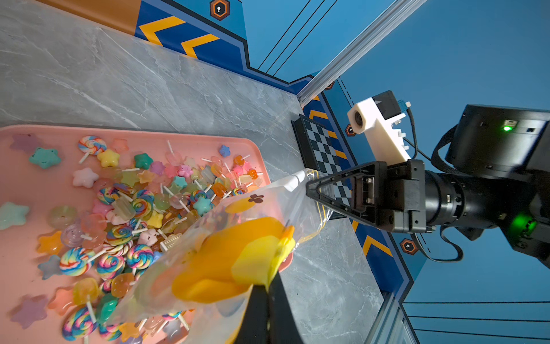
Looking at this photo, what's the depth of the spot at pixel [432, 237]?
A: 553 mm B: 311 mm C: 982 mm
A

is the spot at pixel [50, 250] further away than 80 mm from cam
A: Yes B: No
A

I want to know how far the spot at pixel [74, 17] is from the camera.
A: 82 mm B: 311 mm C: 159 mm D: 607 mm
B

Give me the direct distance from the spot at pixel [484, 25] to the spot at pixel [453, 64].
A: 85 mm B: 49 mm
A

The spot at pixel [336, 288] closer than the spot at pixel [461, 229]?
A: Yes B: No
B

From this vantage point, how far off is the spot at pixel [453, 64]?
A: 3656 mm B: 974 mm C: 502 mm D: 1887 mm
C

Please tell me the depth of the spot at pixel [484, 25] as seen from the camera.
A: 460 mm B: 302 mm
A

